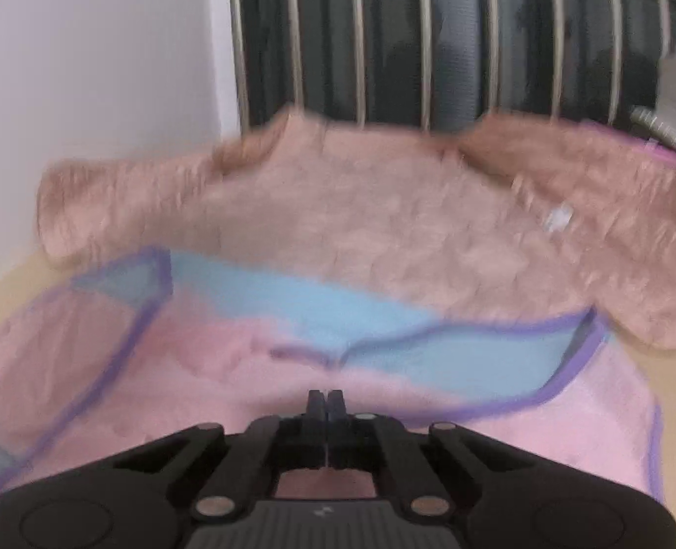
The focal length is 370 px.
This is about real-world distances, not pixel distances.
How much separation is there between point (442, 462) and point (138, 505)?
0.07 m

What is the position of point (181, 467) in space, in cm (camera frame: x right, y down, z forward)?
(-3.2, 3.9, 6.2)

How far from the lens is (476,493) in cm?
5.8

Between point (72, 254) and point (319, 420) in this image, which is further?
point (72, 254)

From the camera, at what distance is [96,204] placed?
50.0 cm

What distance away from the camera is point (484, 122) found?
502mm

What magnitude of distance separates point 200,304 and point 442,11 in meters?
0.70

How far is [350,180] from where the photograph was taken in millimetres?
526

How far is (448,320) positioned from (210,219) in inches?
11.72

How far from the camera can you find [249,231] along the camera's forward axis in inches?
14.90

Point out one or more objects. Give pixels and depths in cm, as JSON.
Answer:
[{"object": "pink cloth", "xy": [374, 384], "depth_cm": 20.2}]

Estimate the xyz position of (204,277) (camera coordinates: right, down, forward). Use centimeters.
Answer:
(-11.1, 0.1, 29.2)

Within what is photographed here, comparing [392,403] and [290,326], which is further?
[290,326]

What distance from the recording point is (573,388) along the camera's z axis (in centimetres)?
18.9

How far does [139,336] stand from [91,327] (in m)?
0.06

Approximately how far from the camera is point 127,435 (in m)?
0.16

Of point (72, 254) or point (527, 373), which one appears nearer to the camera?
point (527, 373)

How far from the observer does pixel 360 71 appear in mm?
659
